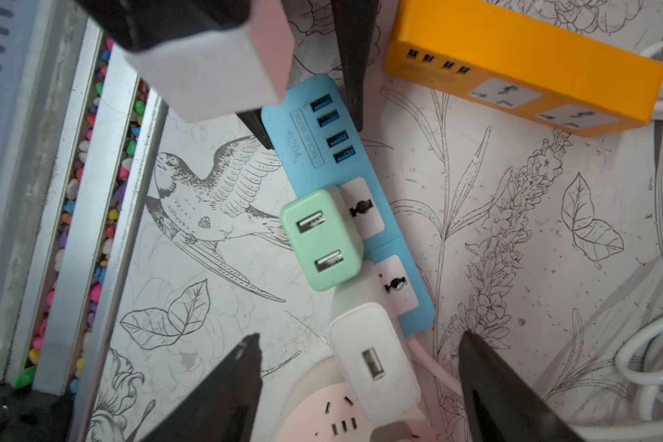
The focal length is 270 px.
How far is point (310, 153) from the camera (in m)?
0.156
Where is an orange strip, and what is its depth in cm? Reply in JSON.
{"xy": [514, 55], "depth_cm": 14.7}
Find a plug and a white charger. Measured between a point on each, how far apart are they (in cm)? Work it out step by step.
Plug: pixel (323, 238), depth ≈ 12.5 cm
White charger: pixel (374, 361), depth ≈ 11.3 cm
Difference across the image ≈ 5.2 cm
Depth difference = 12.5 − 11.3 = 1.2 cm
Total distance = √(difference across the image² + depth difference²) = √(5.2² + 1.2²) = 5.3 cm
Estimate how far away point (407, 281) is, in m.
0.163
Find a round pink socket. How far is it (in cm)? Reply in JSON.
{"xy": [316, 415], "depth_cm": 17.3}
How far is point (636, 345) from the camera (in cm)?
20.5
